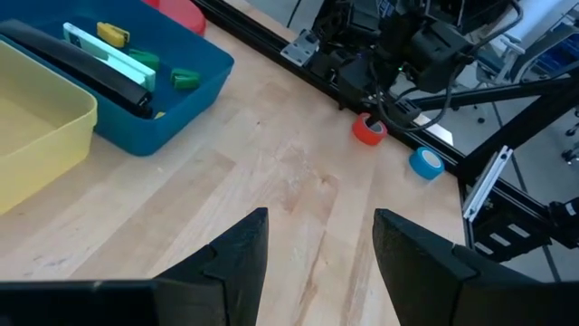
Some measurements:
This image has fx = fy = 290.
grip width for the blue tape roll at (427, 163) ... 5.8 cm.
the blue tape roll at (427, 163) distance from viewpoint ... 53.5 cm.
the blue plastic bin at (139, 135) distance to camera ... 29.6 cm.
